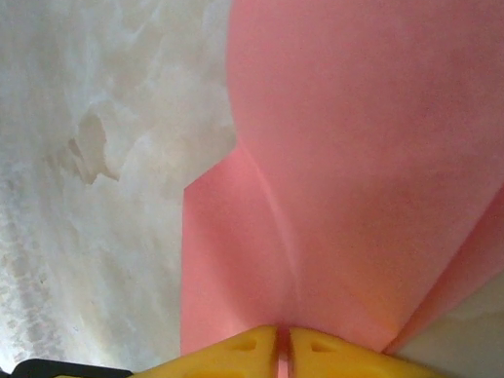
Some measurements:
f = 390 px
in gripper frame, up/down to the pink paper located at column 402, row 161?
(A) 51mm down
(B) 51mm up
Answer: (B)
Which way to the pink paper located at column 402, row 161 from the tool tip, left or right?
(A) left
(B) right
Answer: (B)
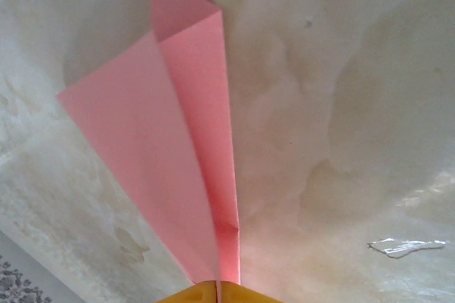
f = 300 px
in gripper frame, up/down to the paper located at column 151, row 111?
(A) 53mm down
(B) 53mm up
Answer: (B)
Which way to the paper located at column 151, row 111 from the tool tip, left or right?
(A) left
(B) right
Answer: (A)
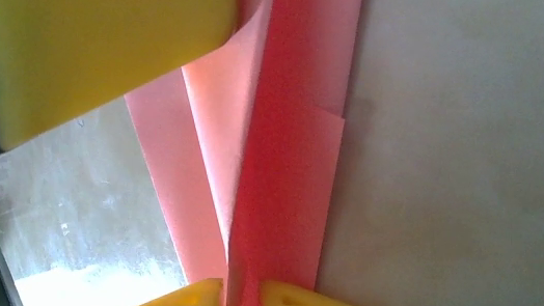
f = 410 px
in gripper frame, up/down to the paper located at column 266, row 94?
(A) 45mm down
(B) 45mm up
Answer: (B)
